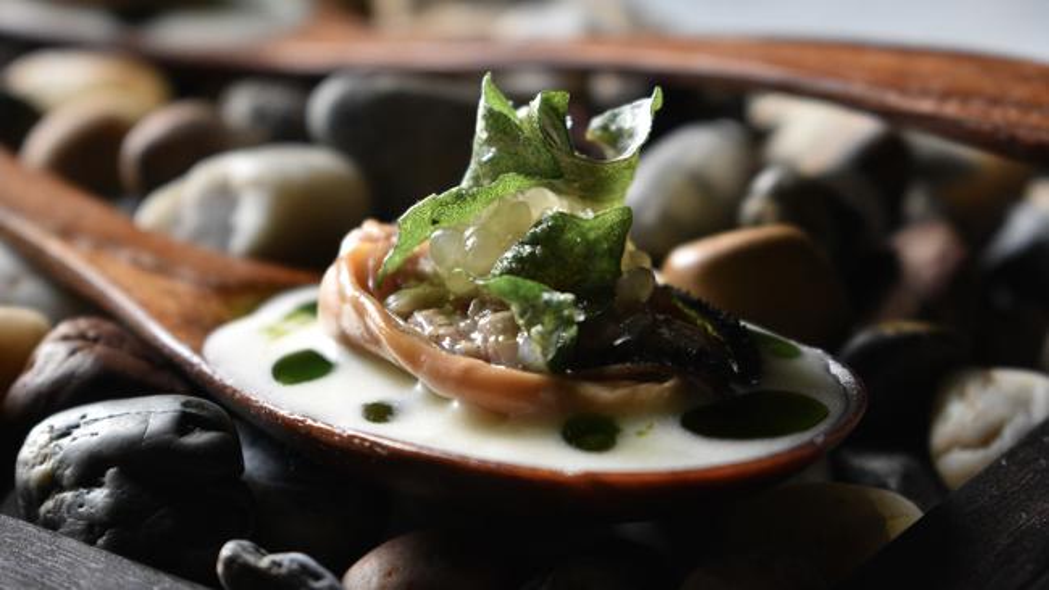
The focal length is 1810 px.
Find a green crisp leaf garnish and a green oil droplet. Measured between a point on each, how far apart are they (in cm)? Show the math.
Green crisp leaf garnish: at (531, 162), depth: about 17.4 cm
Green oil droplet: at (756, 416), depth: about 16.8 cm
Offset across the image: about 3.2 cm
Depth offset = 17.4 - 16.8 = 0.6 cm
Straight-line distance = sqrt(offset across the image^2 + depth offset^2) = sqrt(3.2^2 + 0.6^2) = 3.3 cm
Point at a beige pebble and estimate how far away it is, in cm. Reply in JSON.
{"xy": [263, 203], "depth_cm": 24.7}
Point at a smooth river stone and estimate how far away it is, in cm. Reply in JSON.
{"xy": [139, 481], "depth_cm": 17.2}
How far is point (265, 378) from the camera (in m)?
0.184
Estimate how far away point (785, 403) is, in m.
0.170
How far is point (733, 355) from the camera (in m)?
0.173
